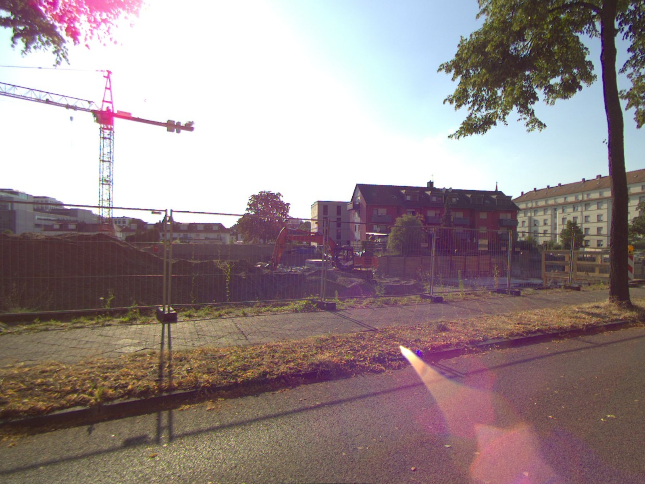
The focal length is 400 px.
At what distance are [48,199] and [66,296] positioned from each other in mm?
7955

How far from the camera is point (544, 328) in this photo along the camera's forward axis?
7.18m

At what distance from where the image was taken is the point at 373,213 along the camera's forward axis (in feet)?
241

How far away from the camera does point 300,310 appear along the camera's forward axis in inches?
329

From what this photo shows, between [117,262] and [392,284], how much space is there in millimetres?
25981

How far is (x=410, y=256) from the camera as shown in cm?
5582

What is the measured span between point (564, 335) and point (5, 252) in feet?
54.8

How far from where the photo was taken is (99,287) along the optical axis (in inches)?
560

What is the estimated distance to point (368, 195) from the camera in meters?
75.2

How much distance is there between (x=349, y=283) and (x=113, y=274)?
13.0 metres

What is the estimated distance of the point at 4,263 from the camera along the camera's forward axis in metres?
13.3

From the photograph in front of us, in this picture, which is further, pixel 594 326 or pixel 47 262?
pixel 47 262

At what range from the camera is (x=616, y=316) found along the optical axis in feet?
28.0

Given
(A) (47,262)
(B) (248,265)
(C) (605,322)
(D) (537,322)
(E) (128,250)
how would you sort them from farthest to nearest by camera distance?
1. (B) (248,265)
2. (E) (128,250)
3. (A) (47,262)
4. (C) (605,322)
5. (D) (537,322)

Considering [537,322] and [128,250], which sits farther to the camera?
[128,250]

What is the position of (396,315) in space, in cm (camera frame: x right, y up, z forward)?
(153, -143, 806)

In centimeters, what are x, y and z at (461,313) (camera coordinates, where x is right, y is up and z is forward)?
(290, -143, 816)

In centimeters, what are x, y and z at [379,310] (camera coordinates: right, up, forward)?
(123, -142, 853)

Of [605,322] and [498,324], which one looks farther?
[605,322]

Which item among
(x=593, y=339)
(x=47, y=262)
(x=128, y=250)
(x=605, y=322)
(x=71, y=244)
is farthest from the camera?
(x=128, y=250)

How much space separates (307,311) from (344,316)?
29.9 inches

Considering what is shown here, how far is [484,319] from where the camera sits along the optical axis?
759 cm

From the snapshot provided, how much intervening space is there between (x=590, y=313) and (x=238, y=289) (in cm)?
1340
